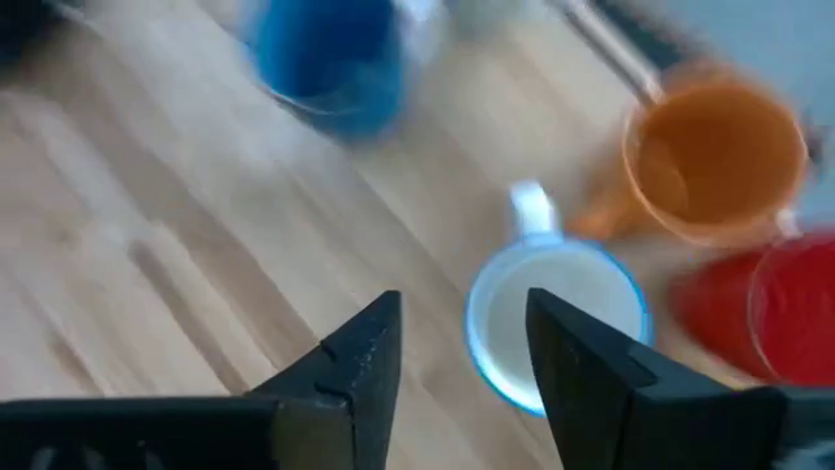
Starting above the orange mug, does the gripper need to move right in the image to reach the handle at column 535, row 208?
no
Moving leftward in the image from the handle, is the gripper heading away from or toward the orange mug?
away from
